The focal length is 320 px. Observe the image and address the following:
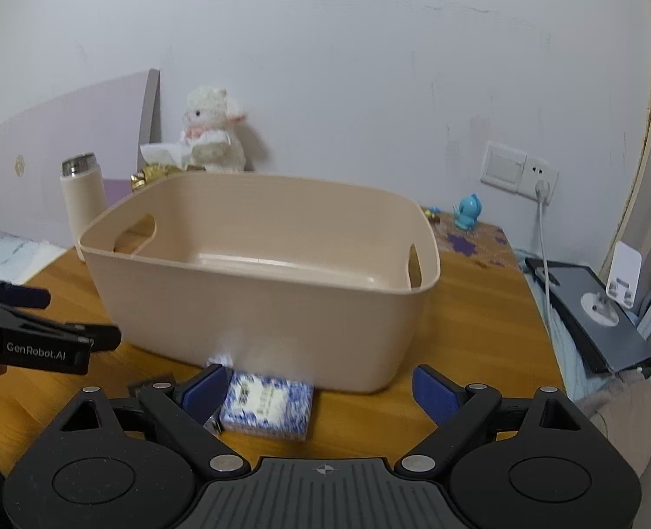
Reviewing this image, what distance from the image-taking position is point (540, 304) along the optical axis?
50.3 centimetres

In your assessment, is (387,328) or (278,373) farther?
(278,373)

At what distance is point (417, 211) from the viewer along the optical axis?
0.31 metres

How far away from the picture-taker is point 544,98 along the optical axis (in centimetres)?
48.8

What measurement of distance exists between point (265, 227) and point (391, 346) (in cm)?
23.7

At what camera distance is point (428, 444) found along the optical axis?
0.201ft

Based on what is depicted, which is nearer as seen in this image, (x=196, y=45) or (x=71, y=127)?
(x=196, y=45)

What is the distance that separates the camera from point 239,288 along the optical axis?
195 mm

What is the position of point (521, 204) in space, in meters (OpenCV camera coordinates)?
(0.429, -0.141, 0.614)

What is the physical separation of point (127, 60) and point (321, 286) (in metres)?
0.92

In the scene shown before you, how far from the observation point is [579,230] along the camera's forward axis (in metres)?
0.59

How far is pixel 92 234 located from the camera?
23.9 cm

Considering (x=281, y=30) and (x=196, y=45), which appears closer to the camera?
(x=281, y=30)

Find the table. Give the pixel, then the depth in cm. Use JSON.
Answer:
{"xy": [478, 336], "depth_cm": 33.8}

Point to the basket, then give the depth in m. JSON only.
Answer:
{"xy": [257, 318], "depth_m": 0.208}

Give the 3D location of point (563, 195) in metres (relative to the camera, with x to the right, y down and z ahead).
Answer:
(0.526, -0.167, 0.570)

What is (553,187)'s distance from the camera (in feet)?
1.86

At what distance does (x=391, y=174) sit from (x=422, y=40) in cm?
30.3

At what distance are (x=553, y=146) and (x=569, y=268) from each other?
0.27 metres
